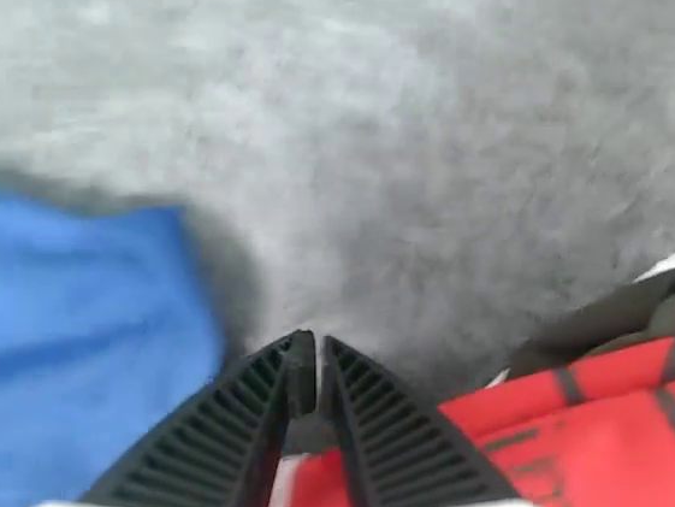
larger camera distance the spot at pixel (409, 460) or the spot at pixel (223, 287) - The spot at pixel (223, 287).
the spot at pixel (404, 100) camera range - 13.1 cm.
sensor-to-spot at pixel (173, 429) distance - 9.3 cm.
